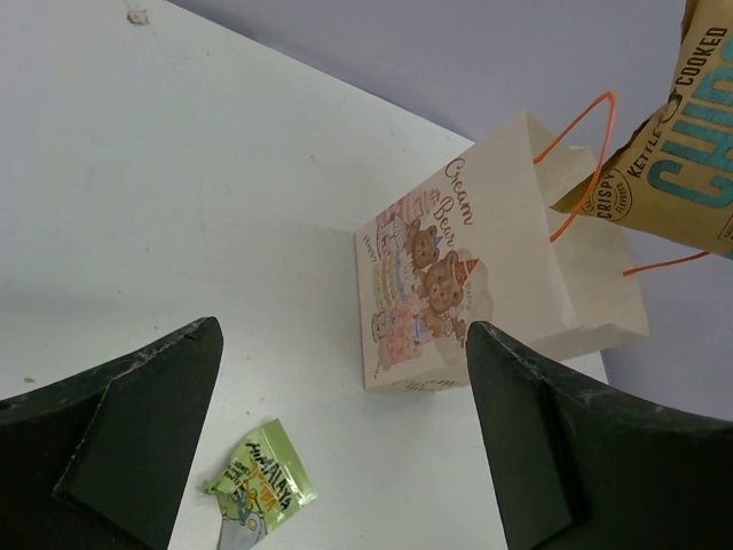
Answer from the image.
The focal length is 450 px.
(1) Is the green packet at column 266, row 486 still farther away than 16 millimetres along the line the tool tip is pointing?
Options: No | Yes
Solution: Yes
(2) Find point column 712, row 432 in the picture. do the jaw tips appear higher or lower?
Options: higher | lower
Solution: higher
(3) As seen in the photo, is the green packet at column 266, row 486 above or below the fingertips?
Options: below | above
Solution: below
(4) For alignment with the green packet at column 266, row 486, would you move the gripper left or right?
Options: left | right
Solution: left
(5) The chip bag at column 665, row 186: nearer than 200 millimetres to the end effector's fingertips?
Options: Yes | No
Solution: No
